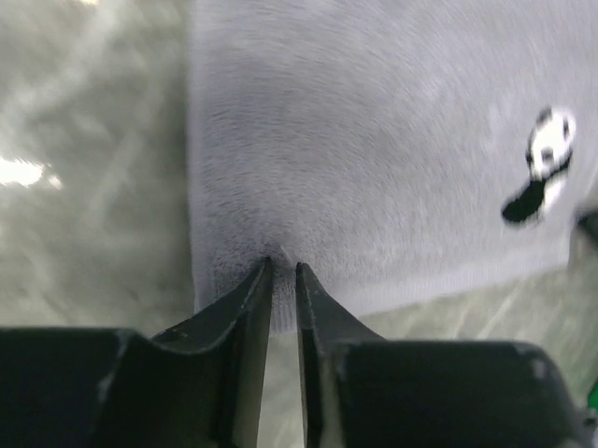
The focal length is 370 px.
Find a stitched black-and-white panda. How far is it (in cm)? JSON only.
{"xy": [548, 153], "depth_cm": 21.0}
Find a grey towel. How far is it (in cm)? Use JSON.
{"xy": [368, 139], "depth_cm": 15.3}
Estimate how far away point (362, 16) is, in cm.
13.2
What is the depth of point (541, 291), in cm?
27.8
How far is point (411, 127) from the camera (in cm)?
16.1
